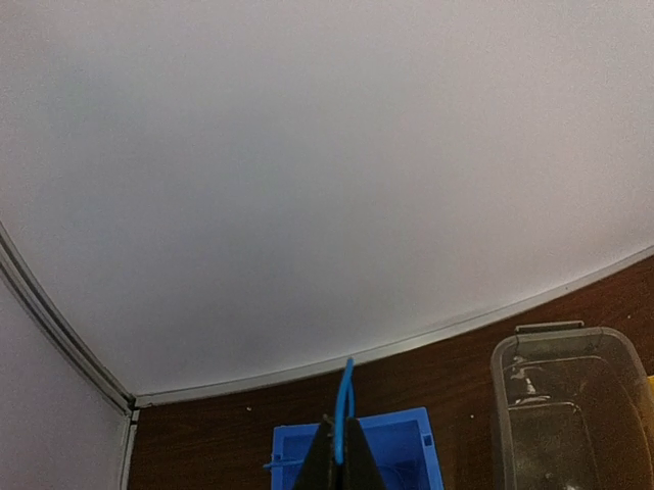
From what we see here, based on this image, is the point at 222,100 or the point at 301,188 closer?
the point at 222,100

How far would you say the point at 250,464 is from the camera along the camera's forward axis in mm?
383

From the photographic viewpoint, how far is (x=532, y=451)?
1.058ft

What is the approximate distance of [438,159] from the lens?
0.373 m

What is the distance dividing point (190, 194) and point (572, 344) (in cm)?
45.0

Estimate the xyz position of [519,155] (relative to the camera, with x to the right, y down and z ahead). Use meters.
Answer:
(0.236, -0.128, 0.387)

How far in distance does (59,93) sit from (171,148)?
146 mm

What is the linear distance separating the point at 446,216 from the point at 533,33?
260 mm

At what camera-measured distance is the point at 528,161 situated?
394mm

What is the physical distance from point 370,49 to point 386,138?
3.82 inches

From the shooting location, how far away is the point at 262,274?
16.39 inches

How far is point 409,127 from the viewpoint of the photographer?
1.138 feet

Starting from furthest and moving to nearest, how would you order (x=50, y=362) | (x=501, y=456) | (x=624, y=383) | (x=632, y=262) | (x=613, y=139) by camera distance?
(x=632, y=262) > (x=613, y=139) > (x=50, y=362) > (x=624, y=383) > (x=501, y=456)

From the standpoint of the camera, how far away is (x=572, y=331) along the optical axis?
1.024 ft

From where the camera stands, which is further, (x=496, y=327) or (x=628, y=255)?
(x=628, y=255)

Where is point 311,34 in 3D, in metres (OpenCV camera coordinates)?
(-0.023, -0.209, 0.278)

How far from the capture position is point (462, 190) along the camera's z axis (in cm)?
40.1

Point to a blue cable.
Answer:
(345,388)
